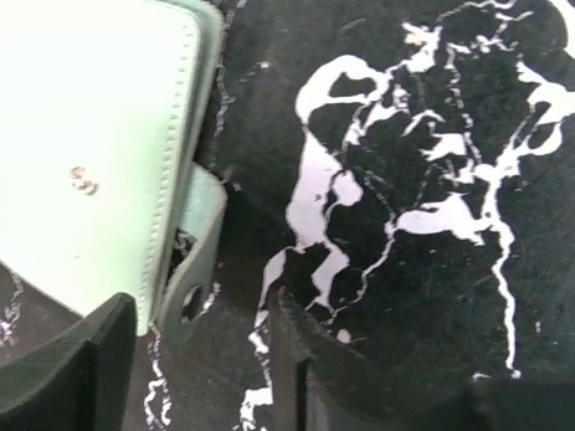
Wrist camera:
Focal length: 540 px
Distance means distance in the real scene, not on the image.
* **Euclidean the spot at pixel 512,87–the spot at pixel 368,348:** 7.5 centimeters.
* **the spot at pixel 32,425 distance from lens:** 6.2 centimeters.
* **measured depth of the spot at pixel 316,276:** 14.8 centimeters.
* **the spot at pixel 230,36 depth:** 13.3 centimeters.
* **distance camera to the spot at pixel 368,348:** 15.0 centimeters.
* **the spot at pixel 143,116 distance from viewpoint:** 13.0 centimeters.
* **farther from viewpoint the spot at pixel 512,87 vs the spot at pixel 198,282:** The spot at pixel 198,282.
